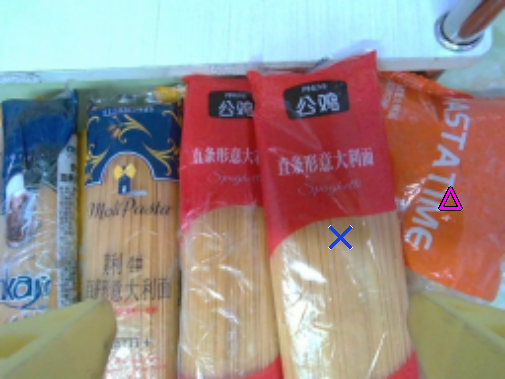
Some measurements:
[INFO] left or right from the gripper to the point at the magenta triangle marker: right
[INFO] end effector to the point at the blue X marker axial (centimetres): 9.2
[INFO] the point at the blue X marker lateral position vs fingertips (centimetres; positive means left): -5.1
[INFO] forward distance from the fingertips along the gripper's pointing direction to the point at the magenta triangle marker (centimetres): 10.5
